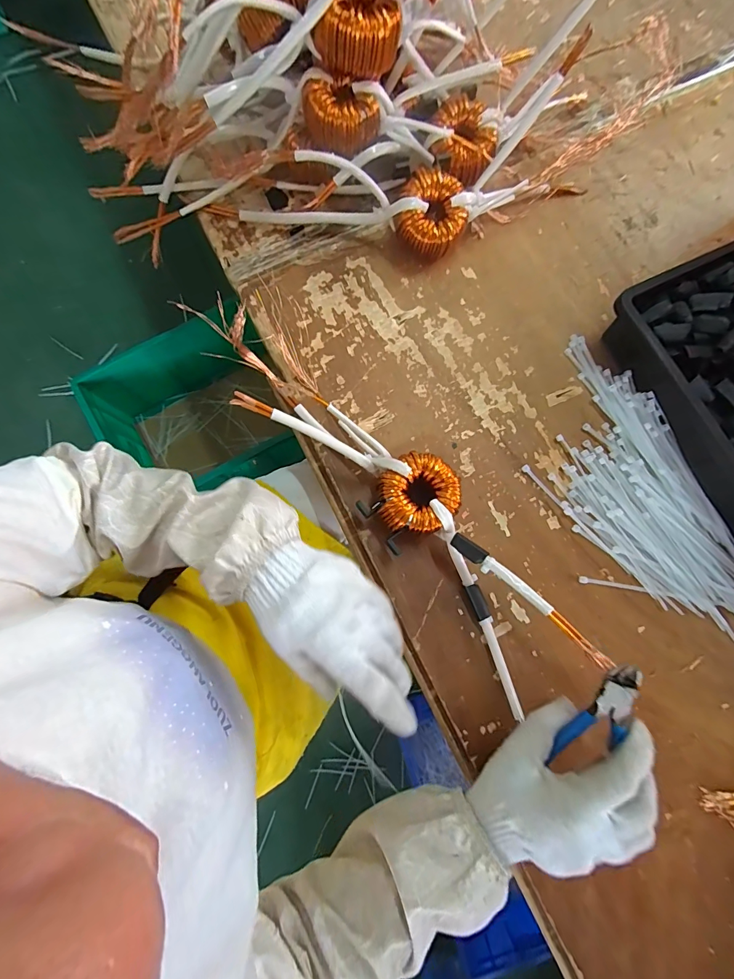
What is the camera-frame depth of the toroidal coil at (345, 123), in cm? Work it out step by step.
Edges: (345, 84), (345, 157)
Real span across the line of sight ≈ 7.4 cm
Apparent span = 157 - 84 = 73 px
Focal length ≈ 390 px
Distance = focal length · real span / apparent span = 390 · 7.4 / 73 = 39.5 cm
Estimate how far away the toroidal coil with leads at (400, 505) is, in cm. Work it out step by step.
Edges: (181, 308), (512, 684)
Real span across the line of sight ≈ 44.6 cm
Apparent span = √((512 - 181)² + (684 - 308)²) = 501 px
Distance = focal length · real span / apparent span = 390 · 44.6 / 501 = 34.7 cm
